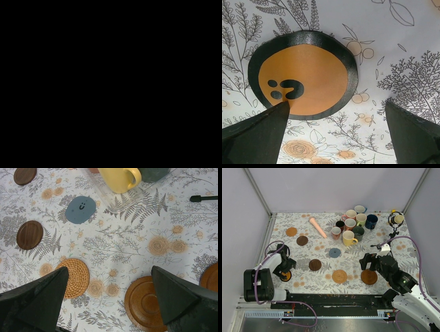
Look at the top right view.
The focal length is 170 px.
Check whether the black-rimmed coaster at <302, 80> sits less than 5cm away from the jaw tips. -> yep
